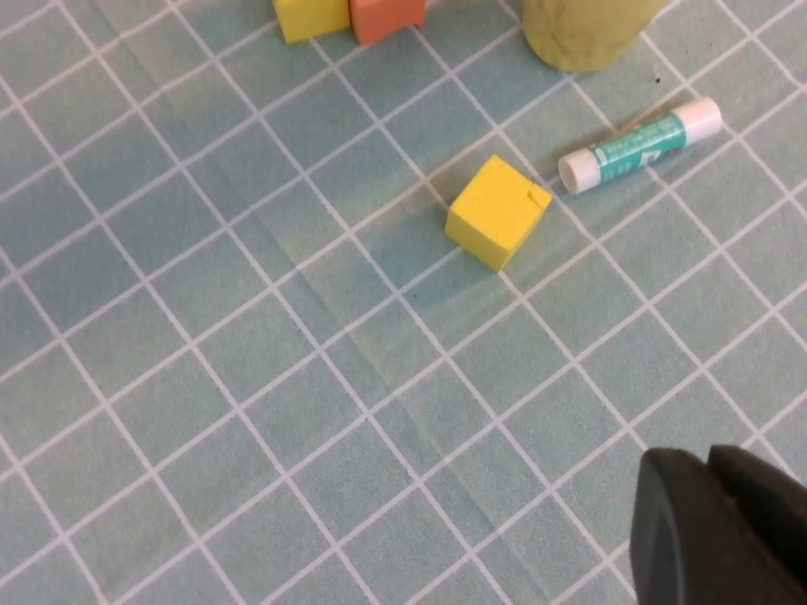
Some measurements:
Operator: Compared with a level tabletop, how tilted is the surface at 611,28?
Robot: 82 degrees
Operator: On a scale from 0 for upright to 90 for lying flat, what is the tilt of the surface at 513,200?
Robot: 89 degrees
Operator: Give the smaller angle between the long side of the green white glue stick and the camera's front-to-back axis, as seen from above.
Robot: 62 degrees
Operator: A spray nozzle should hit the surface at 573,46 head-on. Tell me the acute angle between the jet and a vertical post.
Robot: 83 degrees
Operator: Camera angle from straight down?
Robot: 14 degrees
